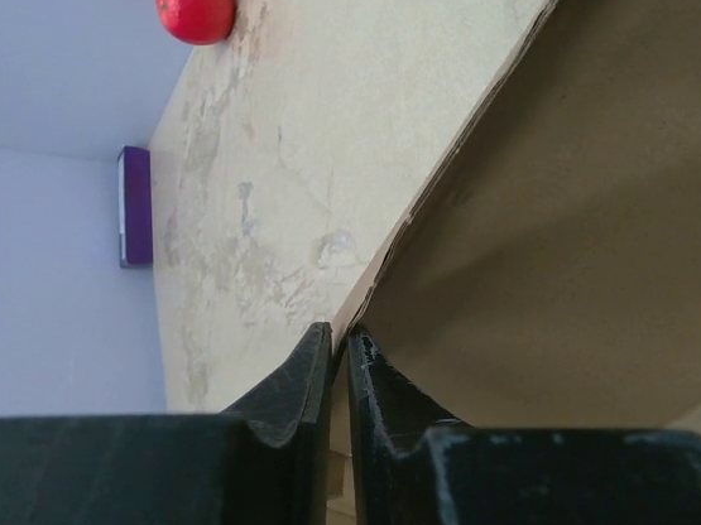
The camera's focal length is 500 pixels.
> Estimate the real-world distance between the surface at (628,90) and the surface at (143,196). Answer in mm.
751
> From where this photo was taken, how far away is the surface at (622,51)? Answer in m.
0.148
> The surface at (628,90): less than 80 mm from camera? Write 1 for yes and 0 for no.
0
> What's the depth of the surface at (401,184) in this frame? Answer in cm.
31.0
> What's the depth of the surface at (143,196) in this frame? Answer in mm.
777
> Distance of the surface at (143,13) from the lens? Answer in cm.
57.1
